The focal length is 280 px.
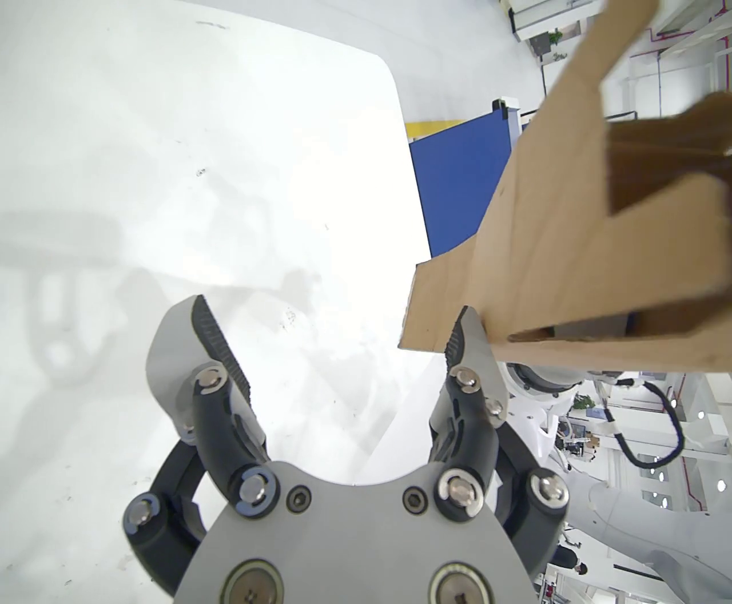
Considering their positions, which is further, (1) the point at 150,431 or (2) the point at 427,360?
(2) the point at 427,360

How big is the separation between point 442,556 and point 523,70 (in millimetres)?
7200

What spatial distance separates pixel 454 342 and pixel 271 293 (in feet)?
0.762

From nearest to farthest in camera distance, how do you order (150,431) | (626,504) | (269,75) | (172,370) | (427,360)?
(172,370), (150,431), (269,75), (626,504), (427,360)

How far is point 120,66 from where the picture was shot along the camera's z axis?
0.614 feet

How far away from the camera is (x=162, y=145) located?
21.4 cm

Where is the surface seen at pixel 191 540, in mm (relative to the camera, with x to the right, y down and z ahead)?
(-42, 59, 66)

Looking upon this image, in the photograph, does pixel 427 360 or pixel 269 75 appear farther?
pixel 427 360

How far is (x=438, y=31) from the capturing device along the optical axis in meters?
2.479

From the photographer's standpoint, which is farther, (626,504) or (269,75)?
(626,504)

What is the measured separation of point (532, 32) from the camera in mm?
4445

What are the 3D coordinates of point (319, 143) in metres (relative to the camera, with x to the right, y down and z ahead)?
(-0.048, -0.217, 0.352)

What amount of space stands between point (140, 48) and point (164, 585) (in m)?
0.332

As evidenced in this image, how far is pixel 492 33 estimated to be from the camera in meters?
3.774

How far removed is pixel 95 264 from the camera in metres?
0.183

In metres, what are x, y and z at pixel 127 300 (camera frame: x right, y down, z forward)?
(-0.173, -0.007, 0.199)

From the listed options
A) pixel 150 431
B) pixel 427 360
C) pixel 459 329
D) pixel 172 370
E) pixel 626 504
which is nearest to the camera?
pixel 172 370

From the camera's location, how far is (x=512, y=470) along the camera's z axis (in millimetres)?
79

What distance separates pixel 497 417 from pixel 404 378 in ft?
1.532

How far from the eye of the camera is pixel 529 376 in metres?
0.256

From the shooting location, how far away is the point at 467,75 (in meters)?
3.051

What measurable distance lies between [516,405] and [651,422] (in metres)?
7.269

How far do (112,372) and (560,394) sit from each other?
0.384 m
